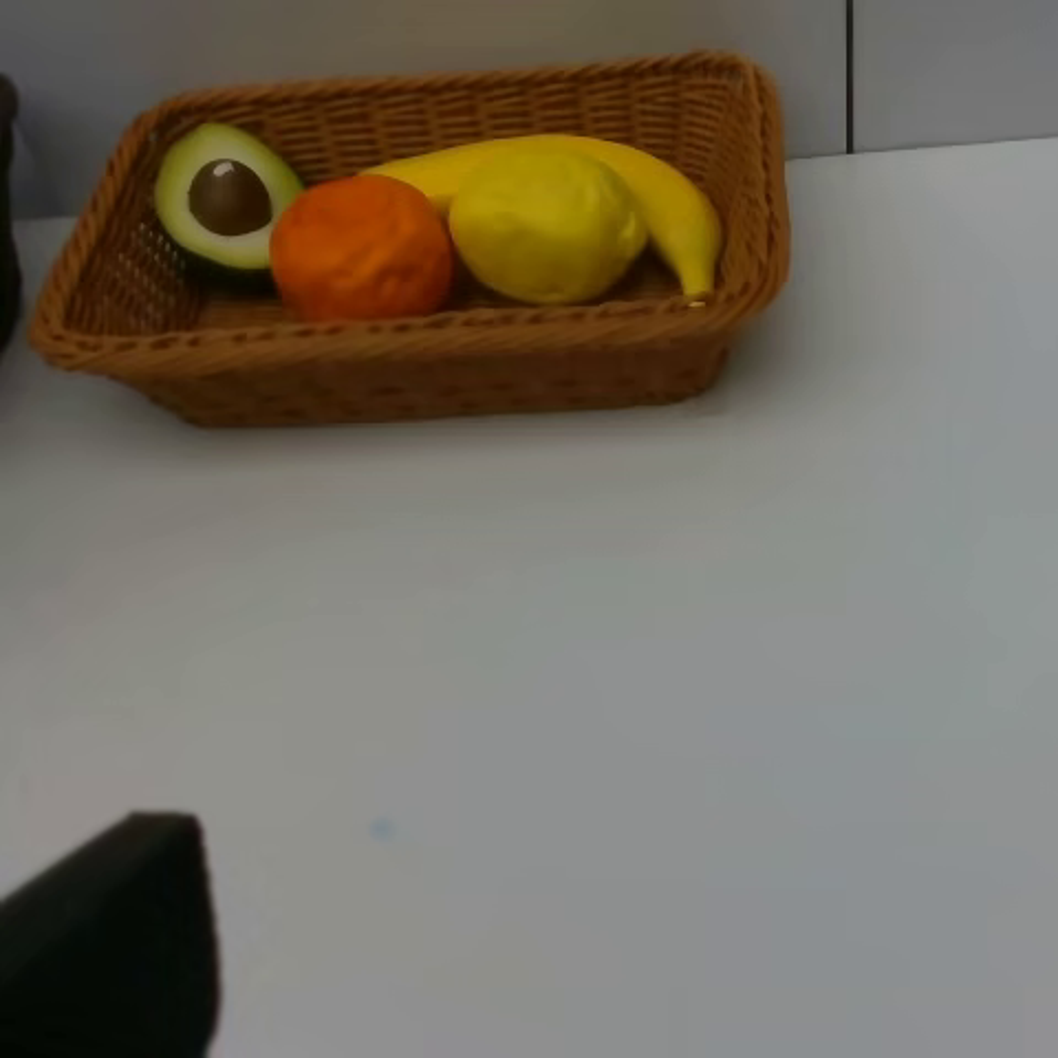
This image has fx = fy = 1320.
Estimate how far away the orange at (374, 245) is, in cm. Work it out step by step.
Actual size ≈ 7.2 cm
Opposite edges: (271, 250), (449, 243)
Size in the image = √((449 - 271)² + (250 - 243)²) = 178 px
Distance = focal length · actual size / size in the image = 1320 · 7.2 / 178 = 53.4 cm
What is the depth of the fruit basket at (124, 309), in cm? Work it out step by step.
Actual size ≈ 29.6 cm
Opposite edges: (51, 275), (787, 220)
Size in the image = √((787 - 51)² + (275 - 220)²) = 738 px
Distance = focal length · actual size / size in the image = 1320 · 29.6 / 738 = 52.9 cm
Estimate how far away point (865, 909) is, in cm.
39.6
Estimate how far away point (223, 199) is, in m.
0.57
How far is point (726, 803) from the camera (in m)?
0.42
